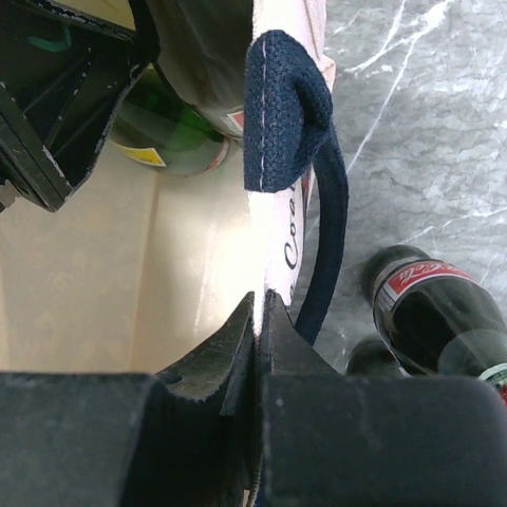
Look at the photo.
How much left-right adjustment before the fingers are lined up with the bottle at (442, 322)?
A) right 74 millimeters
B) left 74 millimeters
A
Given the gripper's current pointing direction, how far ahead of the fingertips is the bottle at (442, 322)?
7 millimeters.
